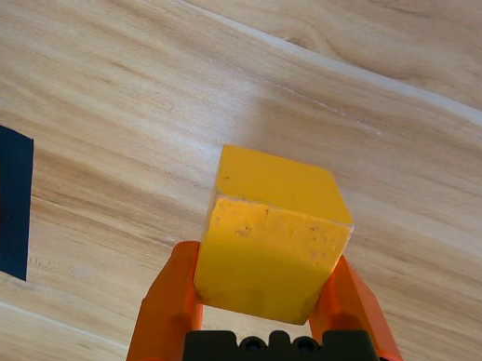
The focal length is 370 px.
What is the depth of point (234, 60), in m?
0.164
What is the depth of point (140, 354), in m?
0.092
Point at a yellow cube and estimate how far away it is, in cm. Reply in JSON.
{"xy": [271, 233], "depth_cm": 10.7}
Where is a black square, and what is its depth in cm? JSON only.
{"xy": [14, 199], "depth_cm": 21.6}
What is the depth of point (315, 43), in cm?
15.7
